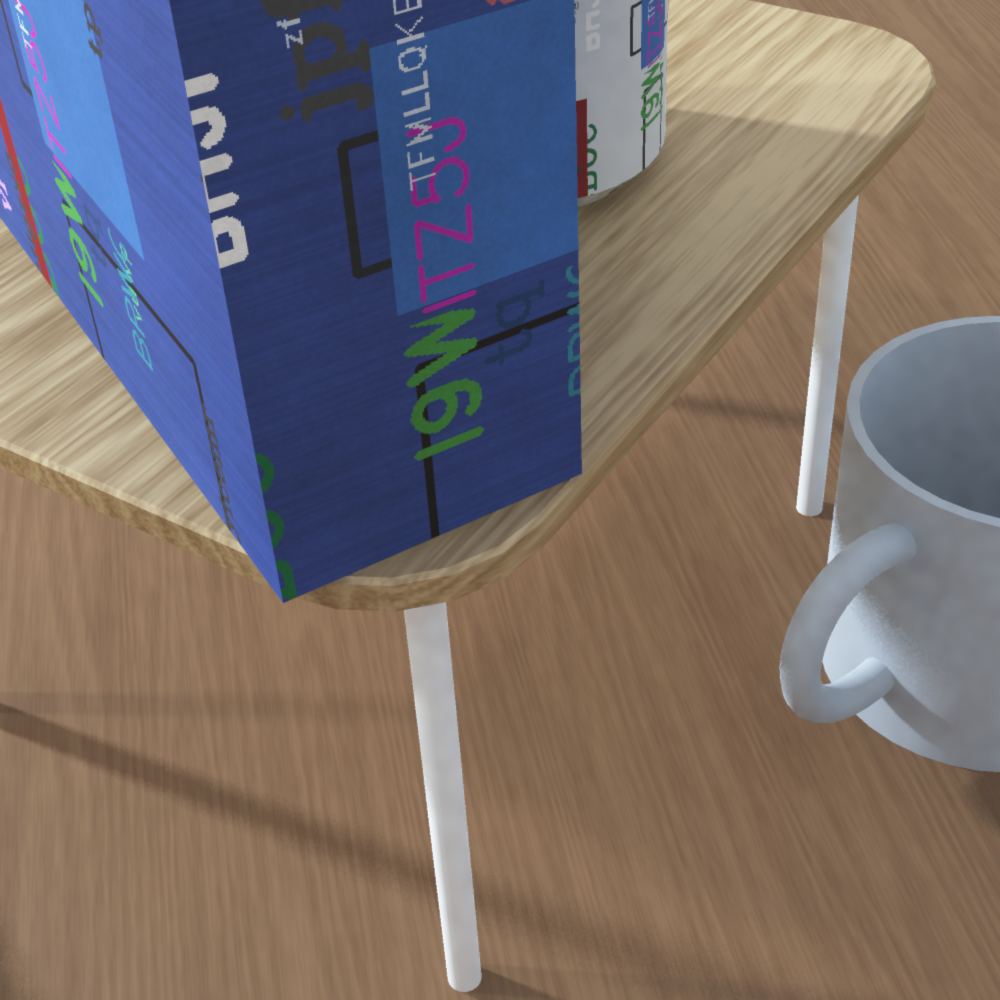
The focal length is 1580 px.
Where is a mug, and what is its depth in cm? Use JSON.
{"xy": [925, 550], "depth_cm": 37.9}
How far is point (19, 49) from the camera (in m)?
0.277
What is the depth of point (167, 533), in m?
0.283
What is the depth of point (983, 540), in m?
0.367
